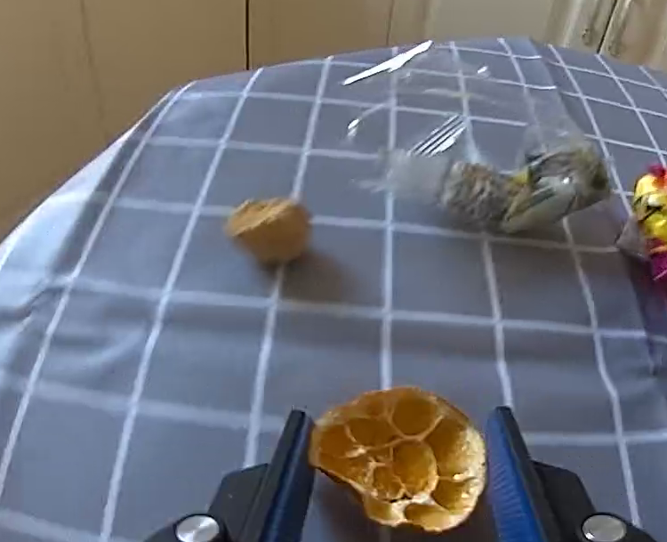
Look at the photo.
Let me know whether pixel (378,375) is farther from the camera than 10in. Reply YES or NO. NO
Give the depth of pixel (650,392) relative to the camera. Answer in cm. 14.5cm
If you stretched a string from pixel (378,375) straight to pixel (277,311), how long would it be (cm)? 3.6cm
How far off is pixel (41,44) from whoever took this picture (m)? 0.841m
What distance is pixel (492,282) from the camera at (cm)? 17.3cm
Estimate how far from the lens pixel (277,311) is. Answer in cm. 16.2cm
